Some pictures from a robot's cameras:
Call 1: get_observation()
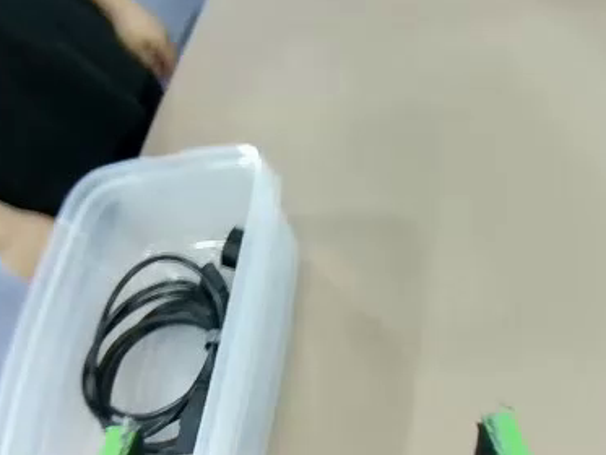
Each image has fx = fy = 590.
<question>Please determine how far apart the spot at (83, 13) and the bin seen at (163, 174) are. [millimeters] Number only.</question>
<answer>406</answer>
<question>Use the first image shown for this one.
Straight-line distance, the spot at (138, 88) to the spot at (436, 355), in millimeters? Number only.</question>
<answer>614</answer>
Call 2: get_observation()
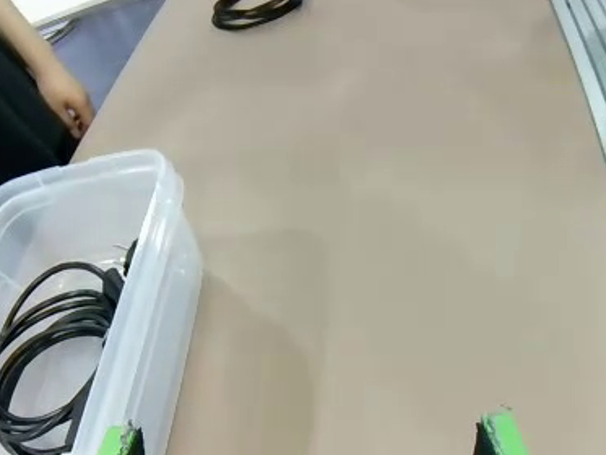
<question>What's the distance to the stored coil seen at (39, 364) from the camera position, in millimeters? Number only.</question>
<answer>484</answer>
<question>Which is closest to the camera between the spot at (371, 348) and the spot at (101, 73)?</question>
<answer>spot at (371, 348)</answer>
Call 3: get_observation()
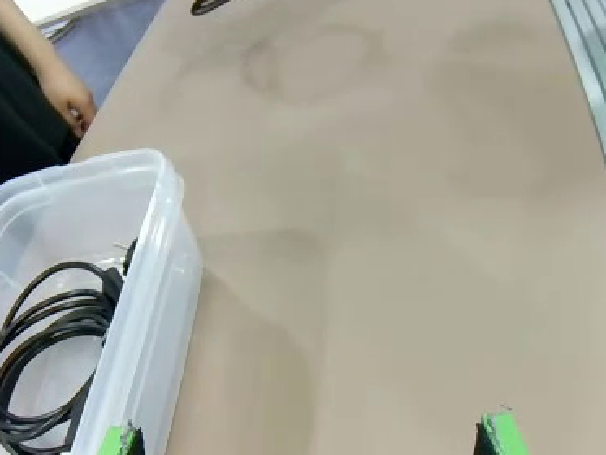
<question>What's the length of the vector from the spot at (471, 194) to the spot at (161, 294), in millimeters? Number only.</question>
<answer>267</answer>
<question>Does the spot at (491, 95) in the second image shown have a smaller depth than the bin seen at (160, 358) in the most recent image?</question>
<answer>No.</answer>
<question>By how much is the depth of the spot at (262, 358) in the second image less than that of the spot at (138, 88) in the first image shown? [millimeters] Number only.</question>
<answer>399</answer>
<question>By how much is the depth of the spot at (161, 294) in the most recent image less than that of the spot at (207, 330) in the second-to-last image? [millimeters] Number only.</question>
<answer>62</answer>
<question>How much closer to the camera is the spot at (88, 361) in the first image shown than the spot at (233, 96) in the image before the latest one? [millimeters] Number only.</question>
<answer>199</answer>
